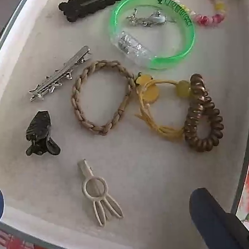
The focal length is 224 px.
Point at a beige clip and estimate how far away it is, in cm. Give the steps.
Pixel: (98, 196)
Edge pixels: (85, 197), (107, 186)
Apparent span = √((107 - 85)² + (197 - 186)²) = 25 px
True span ≈ 1.9 cm
Depth = focal length · true span / apparent span = 224 · 1.9 / 25 = 17.0 cm
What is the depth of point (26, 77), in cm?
18.7
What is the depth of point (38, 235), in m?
0.142
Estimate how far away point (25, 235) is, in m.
0.138
